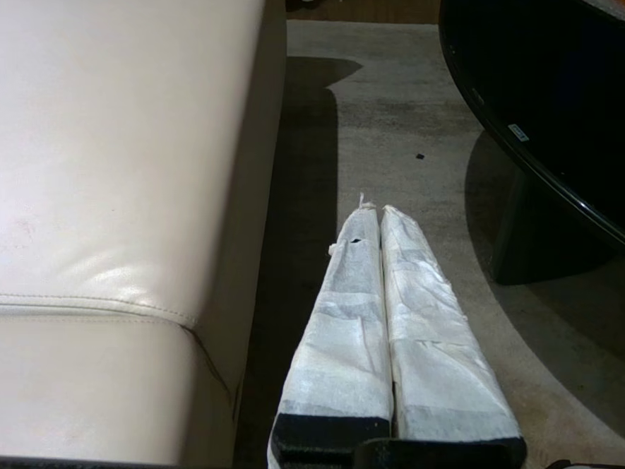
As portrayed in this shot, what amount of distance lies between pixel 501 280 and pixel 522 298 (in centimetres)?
5.2

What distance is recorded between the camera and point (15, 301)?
1.155 ft

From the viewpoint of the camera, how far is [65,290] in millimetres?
356

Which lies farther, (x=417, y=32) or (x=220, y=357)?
(x=417, y=32)

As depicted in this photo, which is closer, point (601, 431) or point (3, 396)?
point (3, 396)

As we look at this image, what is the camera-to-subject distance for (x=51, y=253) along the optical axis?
0.374 m

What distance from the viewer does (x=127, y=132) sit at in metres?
0.453

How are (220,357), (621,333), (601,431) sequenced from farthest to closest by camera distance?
1. (621,333)
2. (601,431)
3. (220,357)

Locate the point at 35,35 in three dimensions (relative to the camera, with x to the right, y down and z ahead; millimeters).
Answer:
(-319, -230, 547)

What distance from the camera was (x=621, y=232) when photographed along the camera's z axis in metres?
0.371

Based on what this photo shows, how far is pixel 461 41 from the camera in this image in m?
0.554

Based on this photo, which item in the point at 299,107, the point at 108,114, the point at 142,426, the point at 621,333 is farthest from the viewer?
the point at 299,107

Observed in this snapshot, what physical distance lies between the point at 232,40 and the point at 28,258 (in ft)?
1.106

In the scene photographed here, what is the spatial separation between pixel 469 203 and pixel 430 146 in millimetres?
191

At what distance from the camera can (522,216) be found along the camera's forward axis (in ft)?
2.179

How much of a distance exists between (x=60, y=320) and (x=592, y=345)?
0.809 meters

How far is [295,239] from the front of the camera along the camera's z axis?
91.6 cm

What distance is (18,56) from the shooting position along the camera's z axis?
525mm

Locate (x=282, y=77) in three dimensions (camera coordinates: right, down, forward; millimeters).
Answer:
(-57, -306, 903)

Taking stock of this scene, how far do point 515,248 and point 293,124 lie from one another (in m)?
0.626

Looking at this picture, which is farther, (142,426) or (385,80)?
(385,80)

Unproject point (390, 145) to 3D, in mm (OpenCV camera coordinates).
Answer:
(186, -210, 1087)

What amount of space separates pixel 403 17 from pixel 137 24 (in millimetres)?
1121
